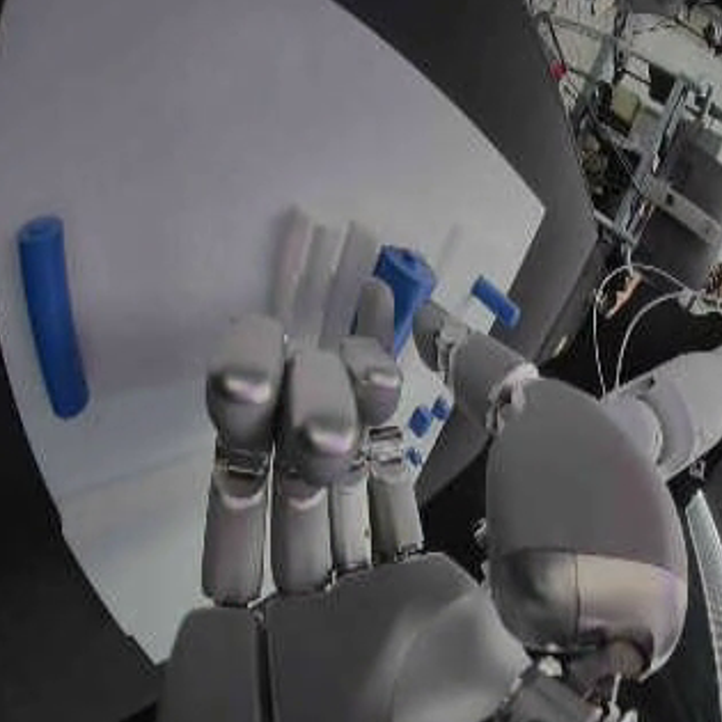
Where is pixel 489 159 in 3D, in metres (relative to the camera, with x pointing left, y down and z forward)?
(-0.082, -0.112, 0.179)

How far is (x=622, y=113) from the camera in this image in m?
0.78

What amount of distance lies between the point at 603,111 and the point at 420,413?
1.39 metres

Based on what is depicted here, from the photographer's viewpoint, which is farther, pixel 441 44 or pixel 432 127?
pixel 432 127

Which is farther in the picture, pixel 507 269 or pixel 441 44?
pixel 507 269

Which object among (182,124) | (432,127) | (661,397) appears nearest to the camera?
(182,124)

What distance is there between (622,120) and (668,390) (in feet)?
3.97

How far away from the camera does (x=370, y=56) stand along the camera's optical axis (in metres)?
0.10

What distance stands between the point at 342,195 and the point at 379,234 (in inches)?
1.26

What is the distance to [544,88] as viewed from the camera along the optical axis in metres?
0.17

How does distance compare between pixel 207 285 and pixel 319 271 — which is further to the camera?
pixel 319 271

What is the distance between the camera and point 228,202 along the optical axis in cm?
10.7

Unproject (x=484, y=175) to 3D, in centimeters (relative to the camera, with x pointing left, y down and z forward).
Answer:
(-8.1, -10.4, 18.5)

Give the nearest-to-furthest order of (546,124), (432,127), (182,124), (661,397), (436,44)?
(182,124) → (436,44) → (432,127) → (546,124) → (661,397)

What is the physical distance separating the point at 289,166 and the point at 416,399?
8.56 inches

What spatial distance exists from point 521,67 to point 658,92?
1.65m

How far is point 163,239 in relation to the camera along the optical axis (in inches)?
3.86

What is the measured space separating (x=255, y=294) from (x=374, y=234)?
0.07 meters

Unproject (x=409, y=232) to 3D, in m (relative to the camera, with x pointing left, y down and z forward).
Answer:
(-0.027, -0.060, 0.172)

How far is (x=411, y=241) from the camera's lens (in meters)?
0.18

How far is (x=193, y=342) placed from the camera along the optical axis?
0.12m

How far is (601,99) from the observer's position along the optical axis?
0.84 m

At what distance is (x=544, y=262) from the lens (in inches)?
14.20
